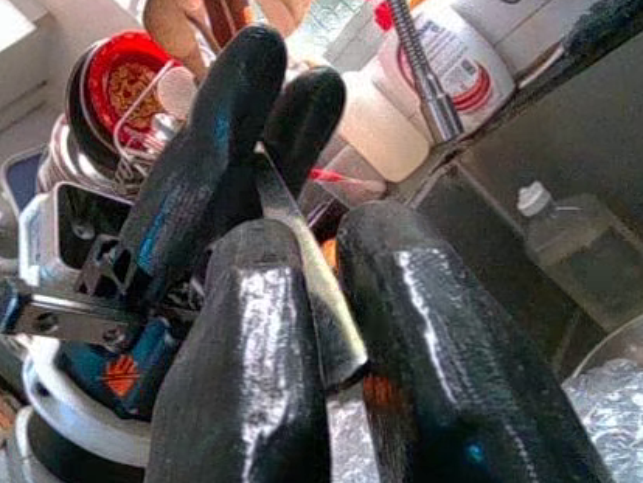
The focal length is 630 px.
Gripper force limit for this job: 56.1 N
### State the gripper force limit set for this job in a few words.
56.1 N

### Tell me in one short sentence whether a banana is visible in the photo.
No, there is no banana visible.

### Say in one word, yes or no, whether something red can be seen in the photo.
Yes

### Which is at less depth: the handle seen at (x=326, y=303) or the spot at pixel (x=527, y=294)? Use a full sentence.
Checking the handle seen at (x=326, y=303) against the spot at pixel (x=527, y=294), the one with less depth is the handle seen at (x=326, y=303).

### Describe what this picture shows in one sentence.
Black gripper fingers hold a flat metal blade-like object above a cluttered kitchen sink area with stacked dishes, a plastic bottle and a flexible metal hose.

